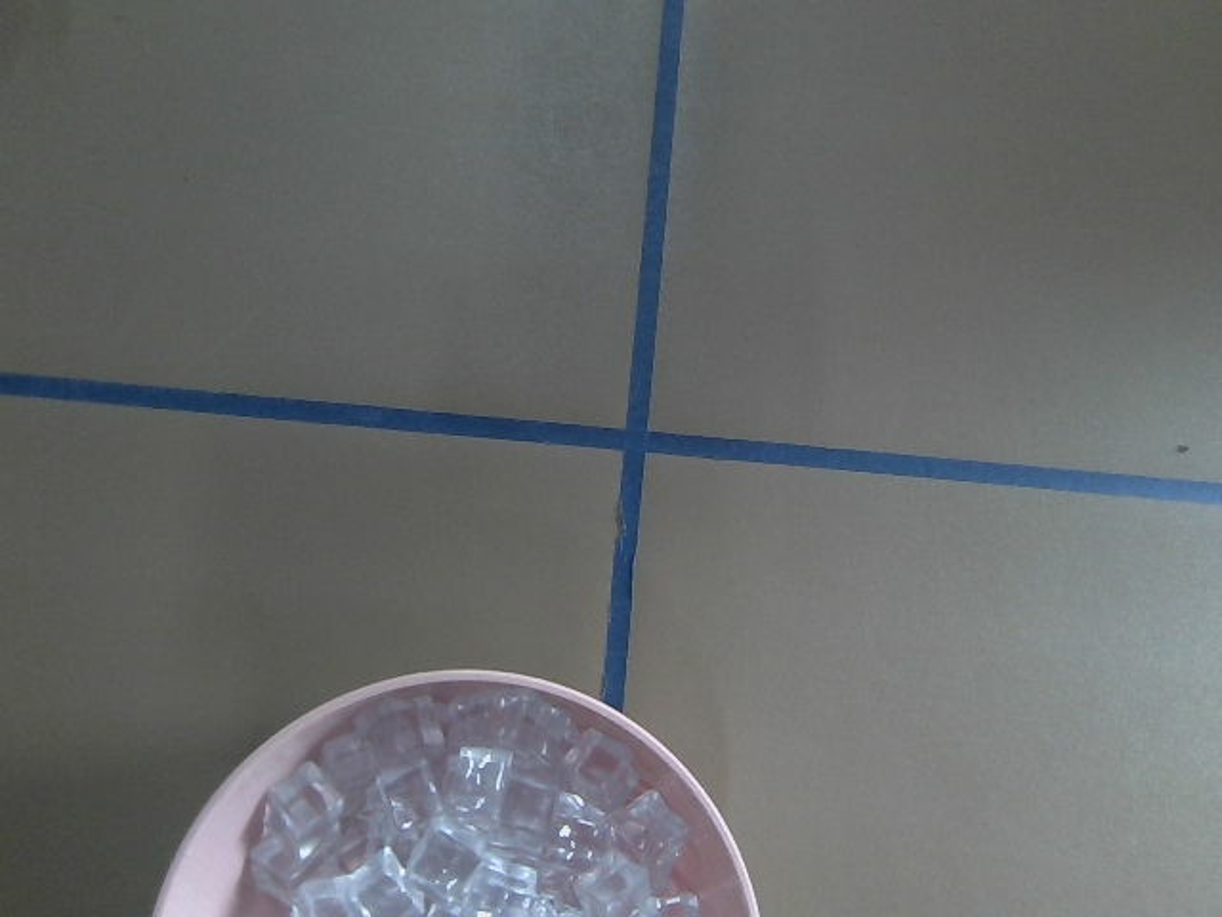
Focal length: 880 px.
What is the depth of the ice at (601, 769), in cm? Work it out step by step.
True size ≈ 3.0 cm
Edge pixels: (570, 749), (632, 790)
Apparent size = √((632 - 570)² + (790 - 749)²) = 74 px
Depth = focal length × true size / apparent size = 880 × 3.0 / 74 = 35.7 cm
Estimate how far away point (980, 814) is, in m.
0.398
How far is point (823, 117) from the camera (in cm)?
43.2
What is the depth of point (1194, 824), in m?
0.404
